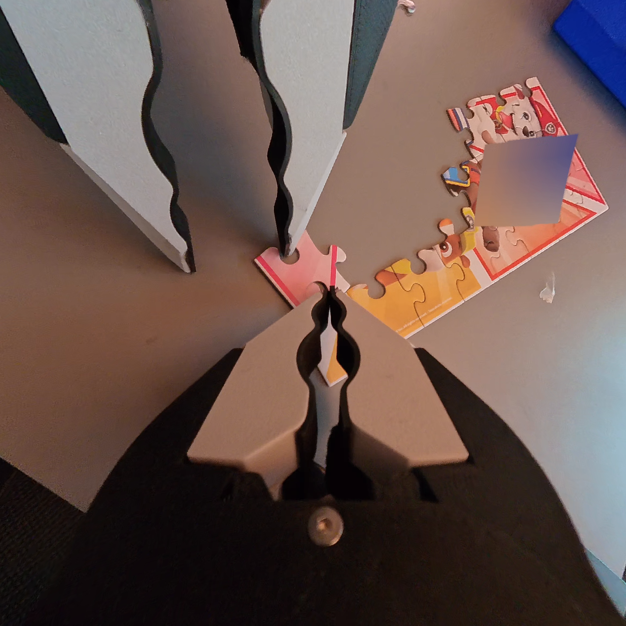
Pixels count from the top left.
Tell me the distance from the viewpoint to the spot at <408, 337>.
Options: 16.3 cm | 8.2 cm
16.3 cm

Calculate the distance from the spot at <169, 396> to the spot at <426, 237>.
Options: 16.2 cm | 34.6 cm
16.2 cm

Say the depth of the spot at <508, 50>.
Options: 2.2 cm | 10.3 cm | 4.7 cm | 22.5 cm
22.5 cm

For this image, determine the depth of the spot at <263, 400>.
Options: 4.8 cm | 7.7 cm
7.7 cm

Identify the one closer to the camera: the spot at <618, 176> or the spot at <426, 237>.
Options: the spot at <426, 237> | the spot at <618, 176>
the spot at <426, 237>

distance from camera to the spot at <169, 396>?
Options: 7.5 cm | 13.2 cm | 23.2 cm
13.2 cm

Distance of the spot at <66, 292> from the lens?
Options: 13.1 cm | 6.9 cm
13.1 cm

